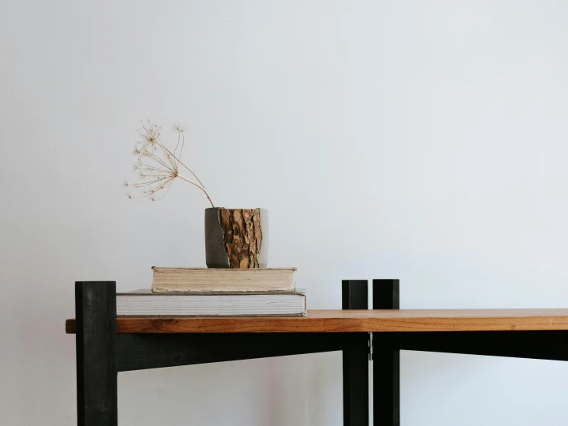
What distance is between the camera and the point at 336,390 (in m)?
1.42

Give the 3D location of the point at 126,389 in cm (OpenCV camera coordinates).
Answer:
(-34, 38, 133)

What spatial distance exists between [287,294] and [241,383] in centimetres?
64

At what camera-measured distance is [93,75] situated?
1363 mm

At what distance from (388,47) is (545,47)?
1.33ft

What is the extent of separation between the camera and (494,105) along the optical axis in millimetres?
1496

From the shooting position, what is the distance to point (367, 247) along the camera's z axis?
143 cm

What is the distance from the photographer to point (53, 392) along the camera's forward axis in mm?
1300

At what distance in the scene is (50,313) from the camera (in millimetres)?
1311

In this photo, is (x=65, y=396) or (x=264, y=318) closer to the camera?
(x=264, y=318)

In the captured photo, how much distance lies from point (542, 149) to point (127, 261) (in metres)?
1.03

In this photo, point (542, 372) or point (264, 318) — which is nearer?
point (264, 318)

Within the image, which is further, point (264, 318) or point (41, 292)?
point (41, 292)

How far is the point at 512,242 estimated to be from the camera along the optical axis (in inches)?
57.8

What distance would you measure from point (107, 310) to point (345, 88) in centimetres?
90

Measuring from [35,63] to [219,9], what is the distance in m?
0.43

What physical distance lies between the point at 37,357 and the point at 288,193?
65cm

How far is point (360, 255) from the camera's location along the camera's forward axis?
143 cm

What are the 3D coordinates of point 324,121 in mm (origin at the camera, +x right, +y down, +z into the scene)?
(96, -214, 1438)

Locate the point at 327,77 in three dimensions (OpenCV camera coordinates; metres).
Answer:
(0.10, -0.32, 1.45)

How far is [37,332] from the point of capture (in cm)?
130
